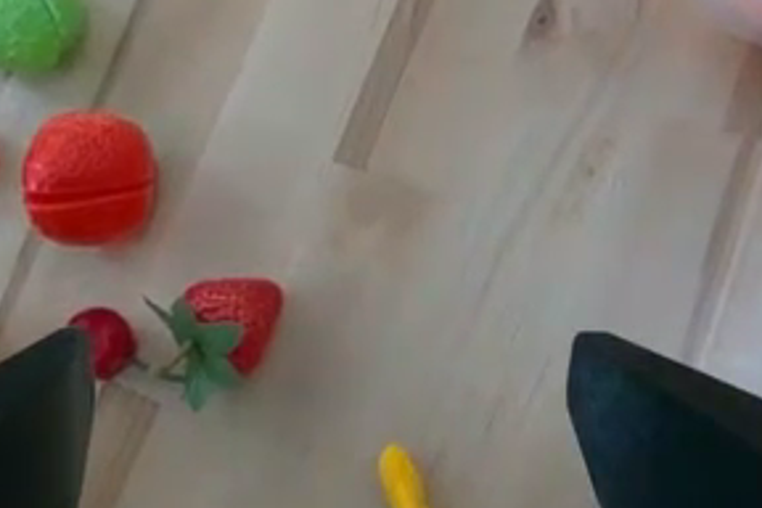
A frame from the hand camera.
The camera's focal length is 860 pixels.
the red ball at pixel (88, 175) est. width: 0.041 m
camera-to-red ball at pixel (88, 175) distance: 0.267 m
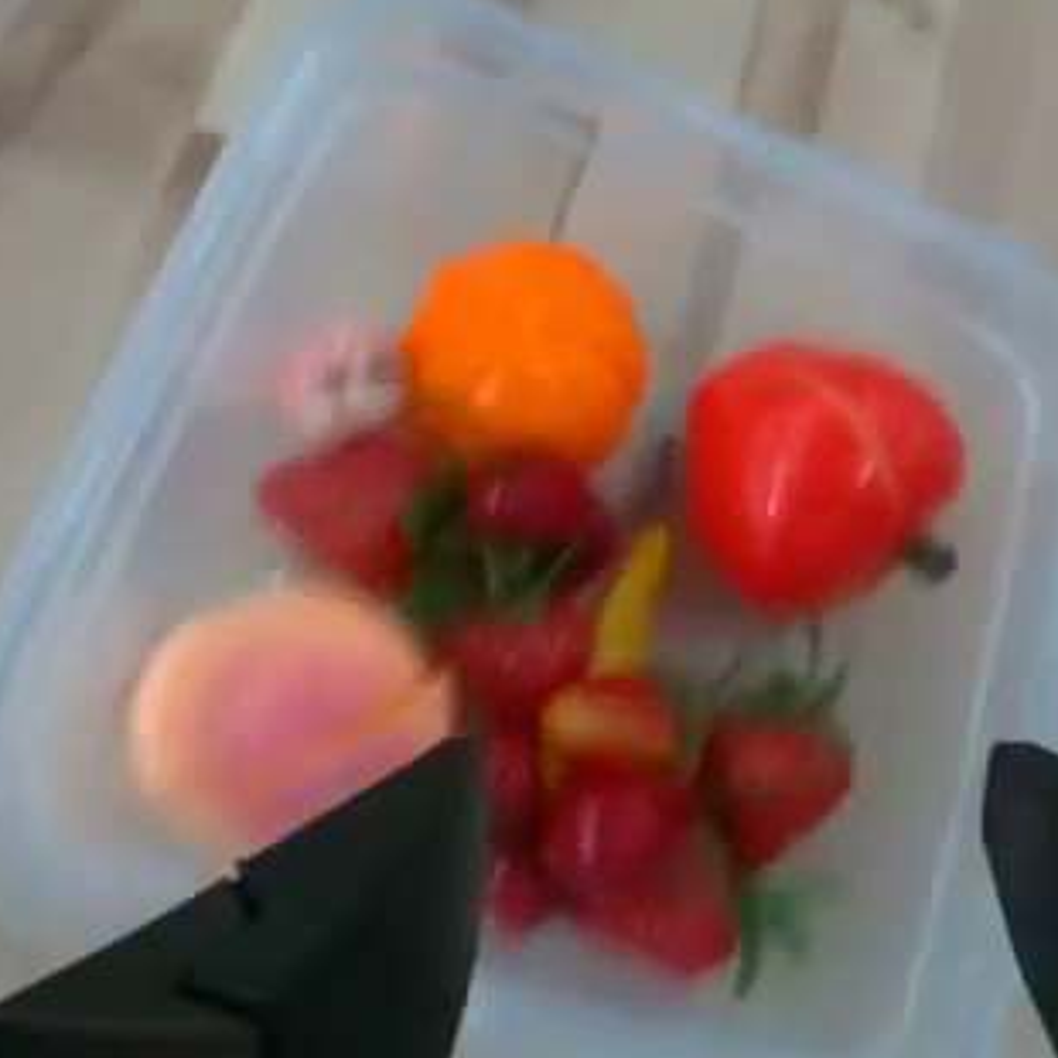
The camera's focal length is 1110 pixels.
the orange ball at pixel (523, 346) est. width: 0.050 m
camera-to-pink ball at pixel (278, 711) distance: 0.182 m
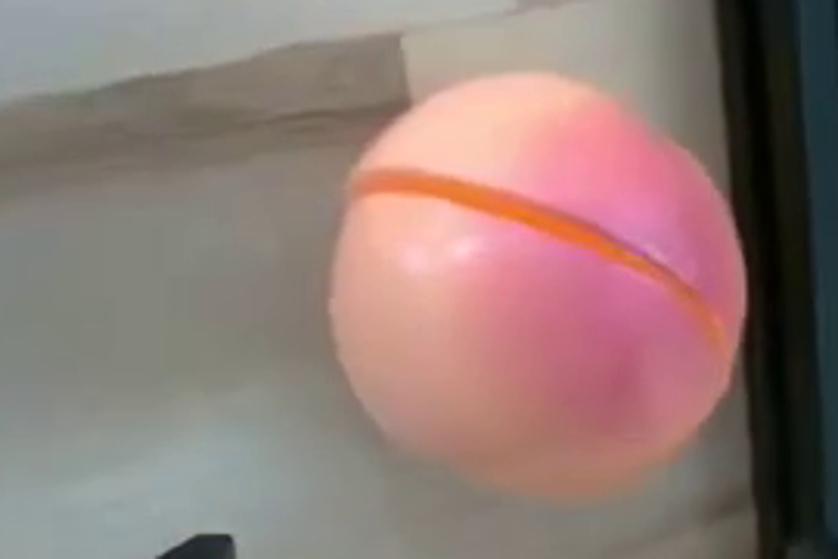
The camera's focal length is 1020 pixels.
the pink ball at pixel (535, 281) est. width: 0.051 m
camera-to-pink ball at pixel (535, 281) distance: 0.111 m
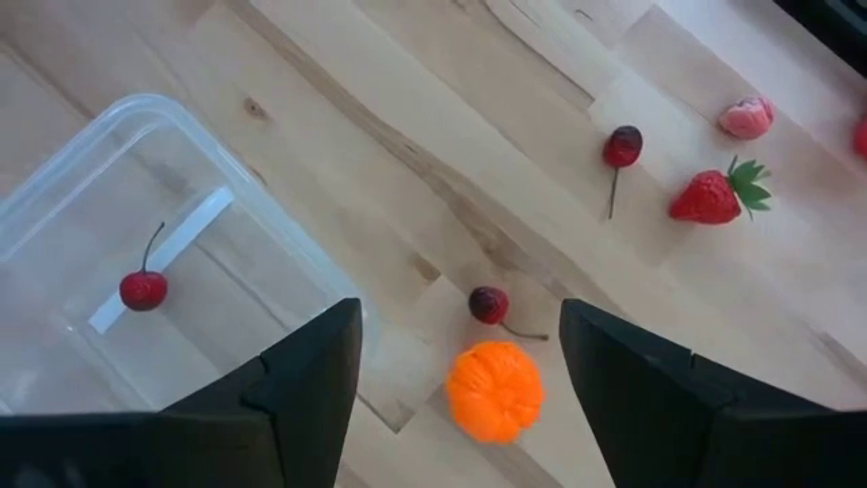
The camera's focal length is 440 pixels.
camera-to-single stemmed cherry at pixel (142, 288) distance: 0.242 m
